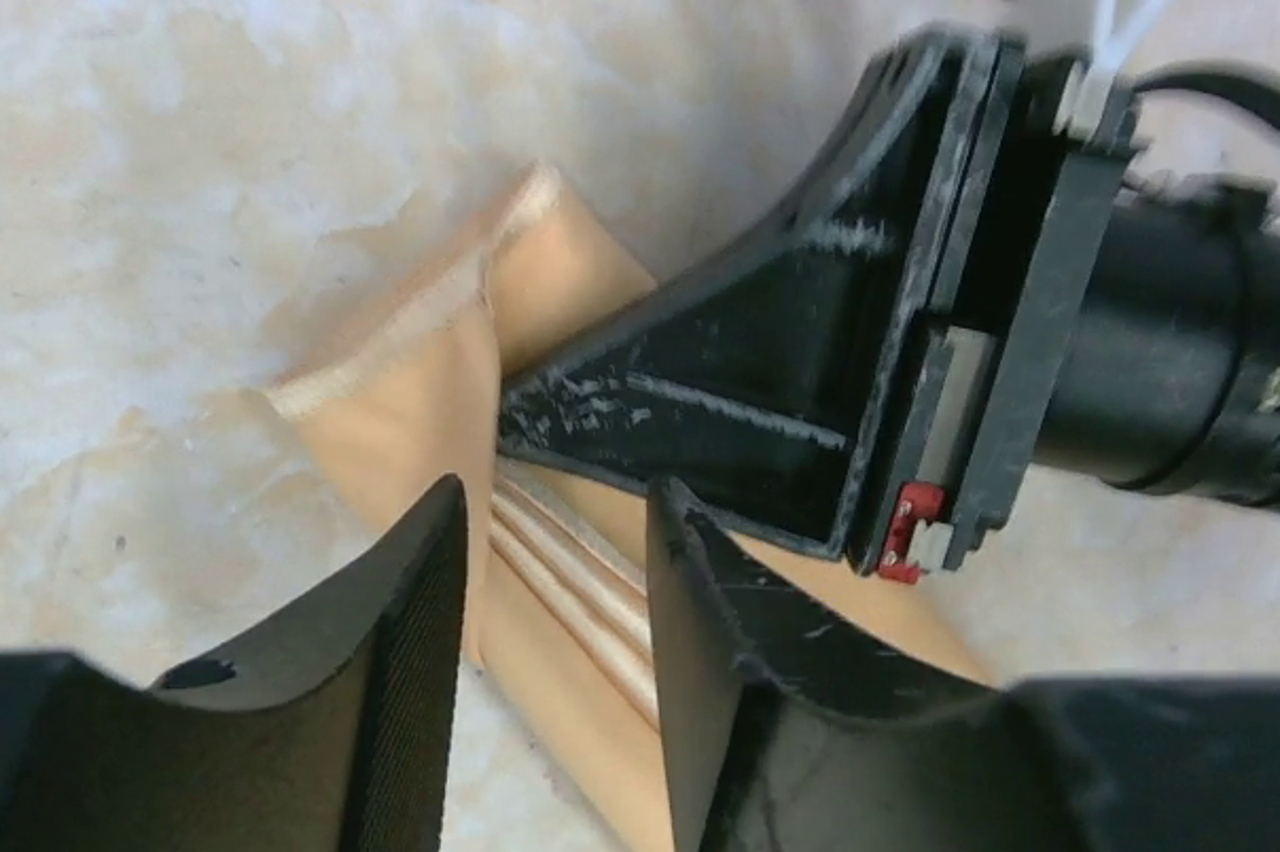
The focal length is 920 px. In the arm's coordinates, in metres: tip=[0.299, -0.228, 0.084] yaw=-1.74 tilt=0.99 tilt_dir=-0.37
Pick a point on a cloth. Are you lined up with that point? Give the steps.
Cloth: at (388, 401)
Going straight down, the gripper lands at: (467, 489)
Error right in the picture ~ -0.021 m
Error up in the picture ~ 0.019 m
Picture right, in the arm's axes = (cos(yaw), sin(yaw)) = (cos(-1.74), sin(-1.74)) = (-0.168, -0.986)
Picture up, in the arm's axes = (-sin(yaw), cos(yaw)) = (0.986, -0.168)
Move = error right * picture right + error up * picture up = -0.021 * (-0.168, -0.986) + 0.019 * (0.986, -0.168) = (0.022, 0.018) m
New position = tip + move = (0.299, -0.228) + (0.022, 0.018) = (0.321, -0.210) m
Length of the move = sqrt(0.022**2 + 0.018**2) = 0.028 m
Lined up (within 0.02 m)? 0.028 >= 0.02, so no
